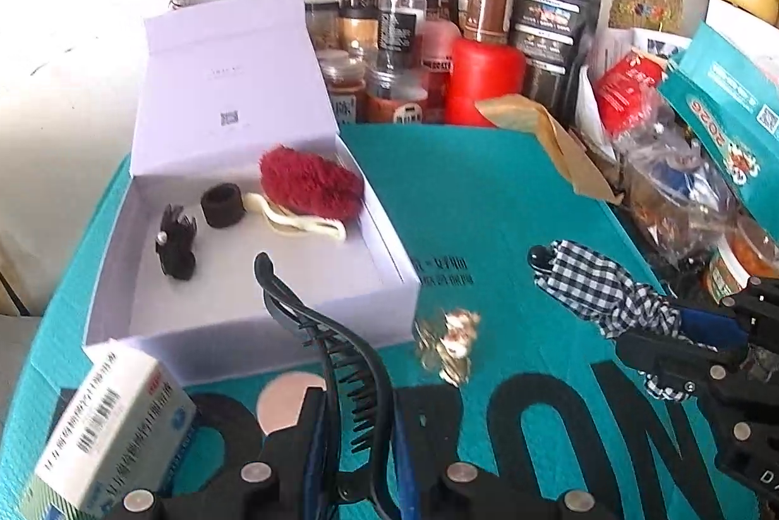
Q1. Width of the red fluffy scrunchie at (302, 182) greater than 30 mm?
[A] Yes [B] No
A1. [A]

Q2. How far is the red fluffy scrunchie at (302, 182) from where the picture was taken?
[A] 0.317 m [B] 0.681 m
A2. [A]

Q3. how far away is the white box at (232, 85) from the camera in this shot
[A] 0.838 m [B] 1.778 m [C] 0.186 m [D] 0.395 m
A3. [D]

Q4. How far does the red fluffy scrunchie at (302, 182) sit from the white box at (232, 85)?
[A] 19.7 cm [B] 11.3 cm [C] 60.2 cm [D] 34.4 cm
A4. [A]

